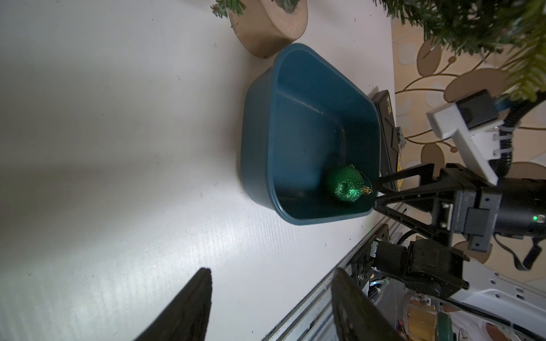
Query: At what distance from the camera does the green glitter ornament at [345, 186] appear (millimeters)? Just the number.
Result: 278
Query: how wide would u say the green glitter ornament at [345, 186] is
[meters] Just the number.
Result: 0.054
